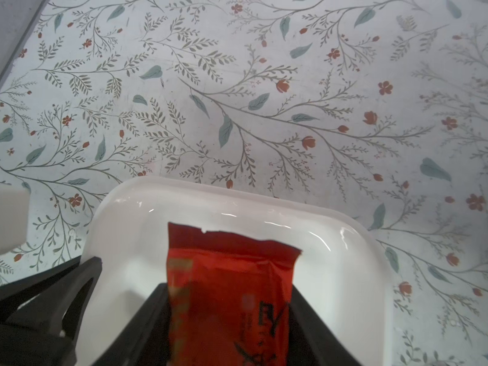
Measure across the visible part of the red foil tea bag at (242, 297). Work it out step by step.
Real span: about 4.9 cm
Edges: (169, 294), (290, 299)
Apparent span = sqrt((290 - 169)^2 + (299 - 294)^2) = 121 px
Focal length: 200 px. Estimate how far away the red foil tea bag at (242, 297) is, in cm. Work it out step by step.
Distance from the camera = focal length * real span / apparent span = 200 * 4.9 / 121 = 8.1 cm
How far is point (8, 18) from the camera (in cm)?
35.3
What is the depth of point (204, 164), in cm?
25.1
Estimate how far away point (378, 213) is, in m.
0.22
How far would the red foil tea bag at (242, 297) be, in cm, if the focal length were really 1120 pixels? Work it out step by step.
Distance from the camera = focal length * real span / apparent span = 1120 * 4.9 / 121 = 45.4 cm
